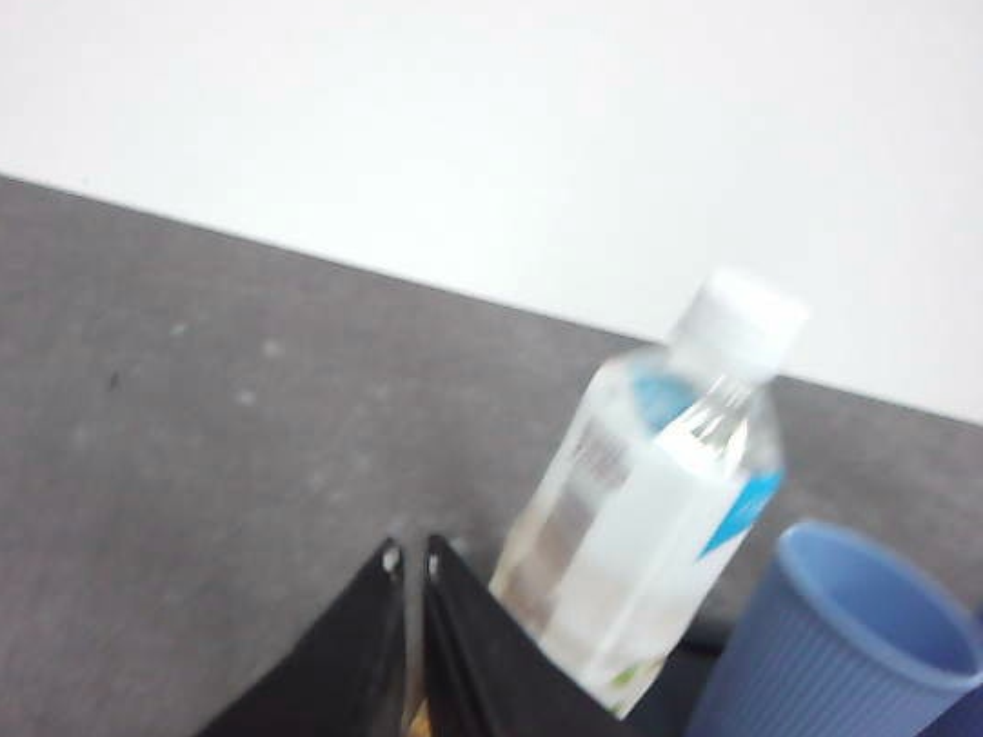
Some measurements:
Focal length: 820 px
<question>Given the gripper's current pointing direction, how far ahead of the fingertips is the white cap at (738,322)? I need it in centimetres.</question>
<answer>about 11.4 centimetres</answer>
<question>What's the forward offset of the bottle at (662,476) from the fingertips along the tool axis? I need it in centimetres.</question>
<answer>about 10.0 centimetres</answer>
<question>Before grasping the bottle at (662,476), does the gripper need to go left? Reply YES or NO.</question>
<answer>NO</answer>
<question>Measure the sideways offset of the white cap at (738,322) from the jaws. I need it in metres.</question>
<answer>right 0.089 metres</answer>
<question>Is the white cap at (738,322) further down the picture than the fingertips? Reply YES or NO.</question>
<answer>NO</answer>
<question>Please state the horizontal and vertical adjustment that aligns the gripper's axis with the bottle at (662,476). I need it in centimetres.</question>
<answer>right 6.8 centimetres and down 3.9 centimetres</answer>
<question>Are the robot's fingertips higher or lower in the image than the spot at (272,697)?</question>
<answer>higher</answer>
